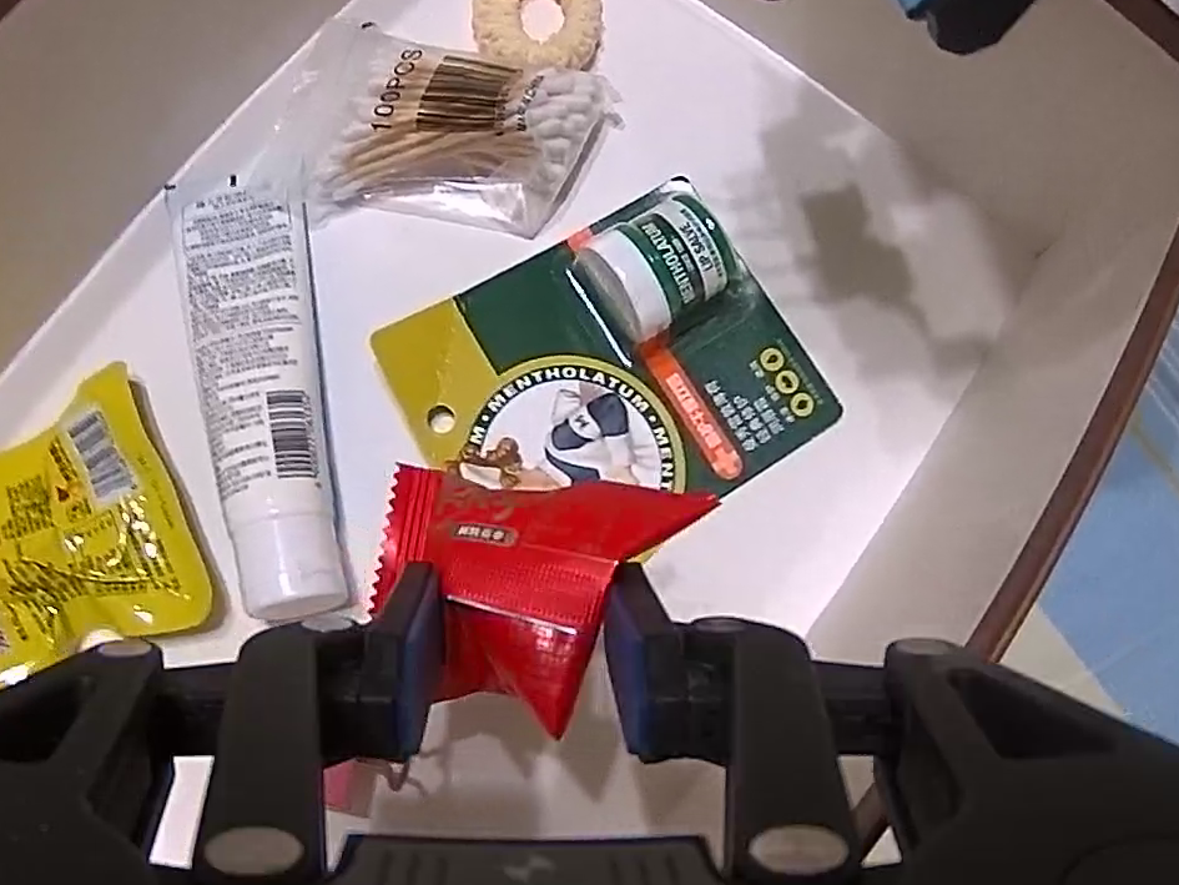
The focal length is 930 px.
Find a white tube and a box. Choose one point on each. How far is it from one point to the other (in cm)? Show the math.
White tube: pixel (242, 242), depth ≈ 26.7 cm
Box: pixel (977, 237), depth ≈ 28.0 cm
Gap across the image ≈ 23.3 cm
Depth gap = 28.0 - 26.7 = 1.3 cm
Total distance = √(gap across the image² + depth gap²) = √(23.3² + 1.3²) = 23.3 cm
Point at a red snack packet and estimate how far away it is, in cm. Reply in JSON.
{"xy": [527, 564], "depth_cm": 13.8}
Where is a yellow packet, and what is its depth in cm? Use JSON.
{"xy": [48, 542], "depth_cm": 23.6}
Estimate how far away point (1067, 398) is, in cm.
17.7
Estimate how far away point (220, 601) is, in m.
0.248
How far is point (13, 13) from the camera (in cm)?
18.2
